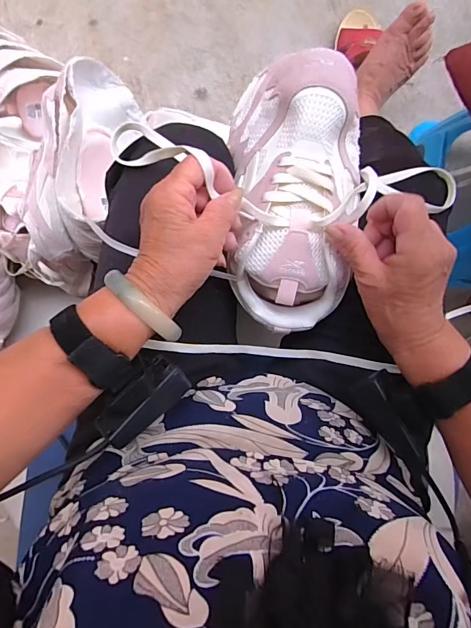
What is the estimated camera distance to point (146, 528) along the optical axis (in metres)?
0.206

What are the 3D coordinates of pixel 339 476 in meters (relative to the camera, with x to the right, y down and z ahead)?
(0.072, 0.112, 0.269)

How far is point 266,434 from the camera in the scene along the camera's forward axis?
0.996 feet

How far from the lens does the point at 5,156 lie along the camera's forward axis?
644 millimetres

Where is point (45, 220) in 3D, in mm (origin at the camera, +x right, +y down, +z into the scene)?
(-230, -114, 475)

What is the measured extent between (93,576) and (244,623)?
73mm

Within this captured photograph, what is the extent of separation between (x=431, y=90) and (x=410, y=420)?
2.434 ft

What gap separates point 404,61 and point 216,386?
60.6cm

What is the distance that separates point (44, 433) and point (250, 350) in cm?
20.4

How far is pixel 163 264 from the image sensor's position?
10.14 inches

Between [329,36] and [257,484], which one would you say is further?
[329,36]

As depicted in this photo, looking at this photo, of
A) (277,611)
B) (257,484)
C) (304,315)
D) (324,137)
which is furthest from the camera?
(304,315)

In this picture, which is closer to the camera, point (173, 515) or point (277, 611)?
point (277, 611)

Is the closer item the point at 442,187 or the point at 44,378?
the point at 44,378

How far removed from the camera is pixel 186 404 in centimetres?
33.0

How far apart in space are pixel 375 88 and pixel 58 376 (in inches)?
24.91

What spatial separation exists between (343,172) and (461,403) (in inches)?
8.34

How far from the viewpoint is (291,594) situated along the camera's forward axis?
0.647 ft

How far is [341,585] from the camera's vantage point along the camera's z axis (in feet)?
0.672

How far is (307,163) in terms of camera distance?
0.321 m

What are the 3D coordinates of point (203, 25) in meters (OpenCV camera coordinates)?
(-0.060, -0.535, 0.725)

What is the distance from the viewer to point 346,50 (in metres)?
0.700

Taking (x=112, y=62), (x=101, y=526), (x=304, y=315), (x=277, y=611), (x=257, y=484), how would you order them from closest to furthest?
(x=277, y=611)
(x=101, y=526)
(x=257, y=484)
(x=304, y=315)
(x=112, y=62)
